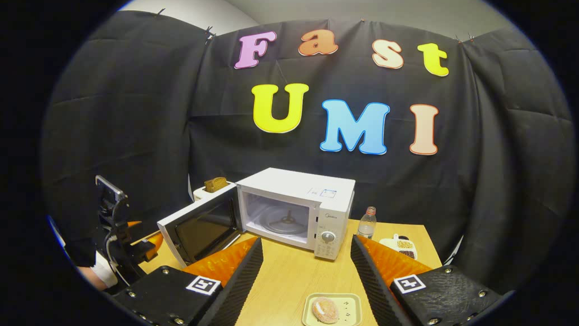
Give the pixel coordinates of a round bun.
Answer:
(326,310)

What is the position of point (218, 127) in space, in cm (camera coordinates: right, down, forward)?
(-44.4, -24.7, 104.9)

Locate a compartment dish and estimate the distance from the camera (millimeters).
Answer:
[402,246], 526 millimeters

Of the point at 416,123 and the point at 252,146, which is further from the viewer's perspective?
the point at 252,146

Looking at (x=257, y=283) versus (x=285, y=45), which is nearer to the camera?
(x=257, y=283)

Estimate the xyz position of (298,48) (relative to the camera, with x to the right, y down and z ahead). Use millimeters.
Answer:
(31, -738, 839)

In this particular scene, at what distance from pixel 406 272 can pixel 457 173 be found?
3.312 ft

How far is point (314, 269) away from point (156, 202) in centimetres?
112.7

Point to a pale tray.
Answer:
[347,318]

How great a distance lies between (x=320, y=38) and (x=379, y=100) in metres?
0.536

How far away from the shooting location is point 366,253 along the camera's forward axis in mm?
106

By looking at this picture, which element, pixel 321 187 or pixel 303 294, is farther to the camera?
pixel 321 187

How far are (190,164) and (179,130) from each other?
0.897 feet

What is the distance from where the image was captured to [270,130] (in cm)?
95.9

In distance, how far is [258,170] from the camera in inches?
40.39

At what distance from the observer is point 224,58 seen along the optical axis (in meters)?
0.969

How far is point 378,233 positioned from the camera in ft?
2.178

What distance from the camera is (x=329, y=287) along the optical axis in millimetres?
405

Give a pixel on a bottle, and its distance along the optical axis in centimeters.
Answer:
(366, 222), 52.5 centimeters

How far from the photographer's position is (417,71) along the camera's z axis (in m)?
0.664

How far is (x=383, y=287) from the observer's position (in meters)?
0.063

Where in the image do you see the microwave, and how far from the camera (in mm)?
(305, 199), 532 mm
